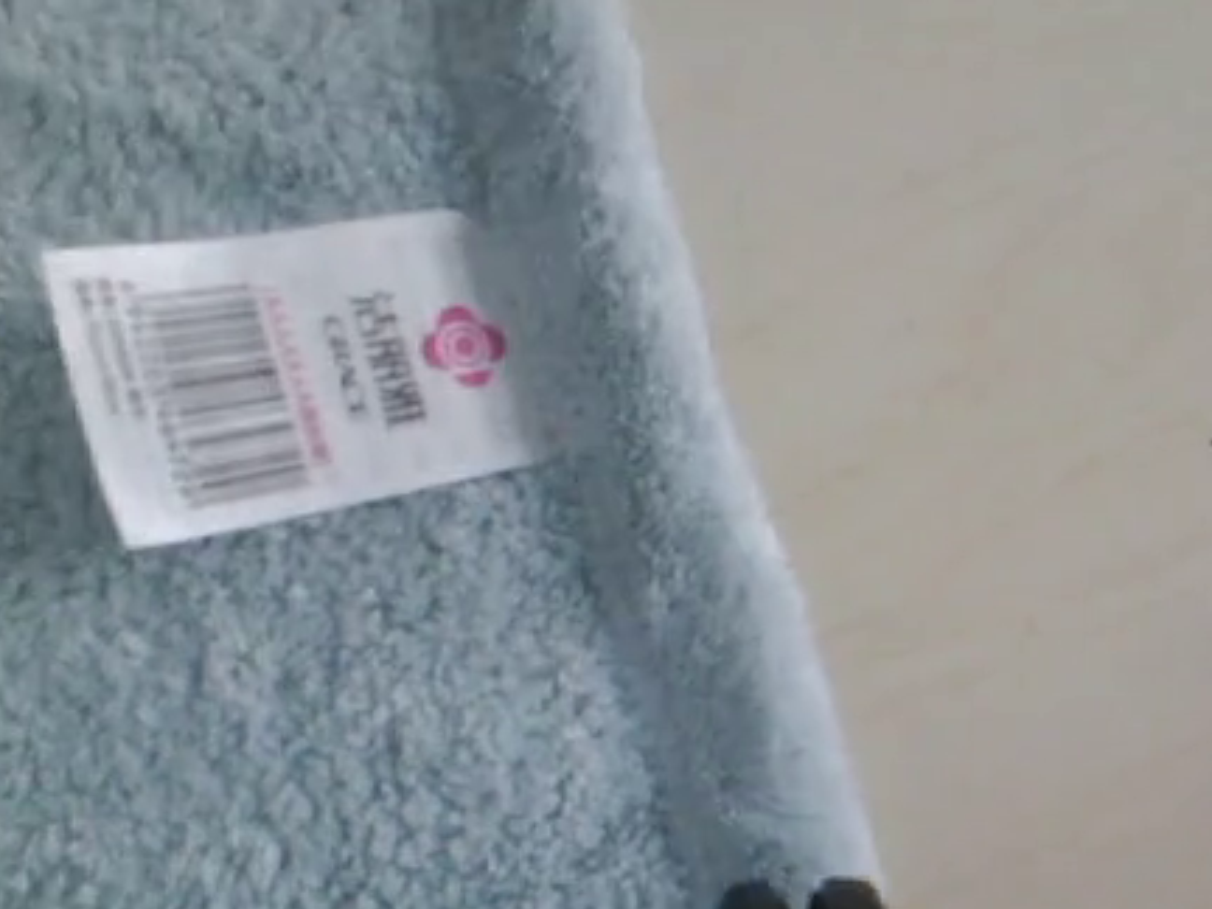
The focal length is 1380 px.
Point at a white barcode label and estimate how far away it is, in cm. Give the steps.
Position in the image: (290, 371)
Endpoints: (76, 406), (493, 314)
Span in pixels = sqrt((493 - 76)**2 + (406 - 314)**2) = 427 px
Real span ~ 4.7 cm
Distance = focal length * real span / span in pixels = 1380 * 4.7 / 427 = 15.2 cm
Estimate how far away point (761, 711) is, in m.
0.16
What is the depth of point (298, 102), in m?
0.16
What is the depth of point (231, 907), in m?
0.16
